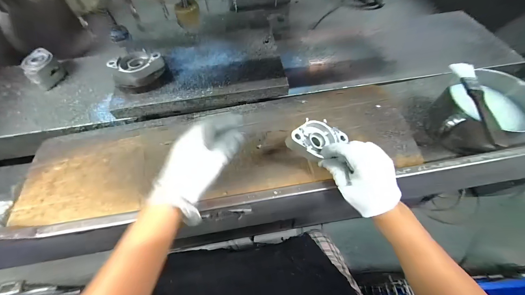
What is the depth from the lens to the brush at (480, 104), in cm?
35.8
